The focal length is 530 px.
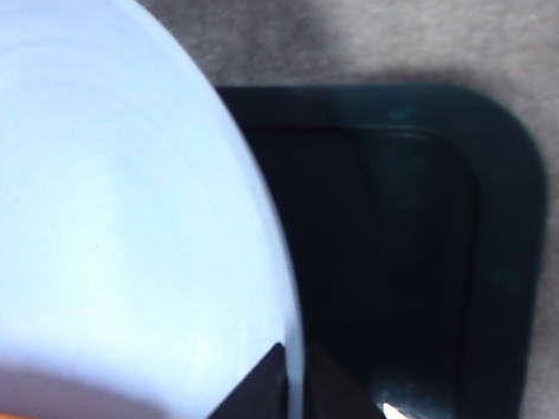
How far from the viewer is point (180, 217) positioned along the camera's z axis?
0.143 metres

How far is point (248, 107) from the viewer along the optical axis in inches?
5.44

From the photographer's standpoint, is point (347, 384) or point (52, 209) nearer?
point (347, 384)

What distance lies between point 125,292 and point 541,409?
4.63 inches

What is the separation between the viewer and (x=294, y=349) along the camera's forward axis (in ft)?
0.354

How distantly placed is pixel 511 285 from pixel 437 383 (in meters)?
0.029

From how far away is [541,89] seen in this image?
0.111 metres

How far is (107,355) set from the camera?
16.8cm

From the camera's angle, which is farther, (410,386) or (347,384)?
(410,386)

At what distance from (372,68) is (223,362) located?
0.083 m

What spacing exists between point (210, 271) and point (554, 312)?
8.2 centimetres

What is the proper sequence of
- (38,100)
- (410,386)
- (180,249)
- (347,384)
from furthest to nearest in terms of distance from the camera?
1. (38,100)
2. (180,249)
3. (410,386)
4. (347,384)

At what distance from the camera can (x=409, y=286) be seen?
4.82 inches

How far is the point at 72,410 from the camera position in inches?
6.81

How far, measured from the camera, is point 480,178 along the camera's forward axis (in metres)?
0.112

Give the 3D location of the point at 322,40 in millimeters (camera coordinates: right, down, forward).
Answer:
(11, -42, 135)

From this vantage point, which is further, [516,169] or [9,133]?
[9,133]

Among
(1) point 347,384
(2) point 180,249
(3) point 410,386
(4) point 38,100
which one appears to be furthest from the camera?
(4) point 38,100

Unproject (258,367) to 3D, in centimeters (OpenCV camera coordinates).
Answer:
(-0.4, 3.2, 10.5)

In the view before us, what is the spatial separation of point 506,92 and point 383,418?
0.074 metres

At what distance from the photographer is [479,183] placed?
11.2 centimetres

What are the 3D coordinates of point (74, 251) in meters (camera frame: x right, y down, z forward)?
(-0.066, 0.014, 0.173)

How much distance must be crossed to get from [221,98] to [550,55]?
0.078 m
